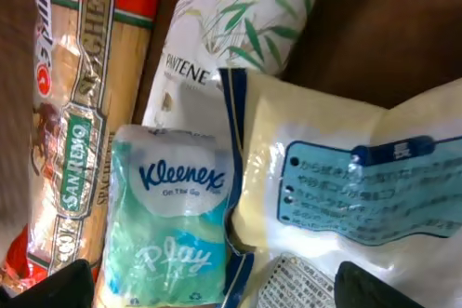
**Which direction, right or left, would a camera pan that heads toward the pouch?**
Right

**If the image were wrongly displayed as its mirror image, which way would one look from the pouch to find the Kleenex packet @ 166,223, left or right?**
Right

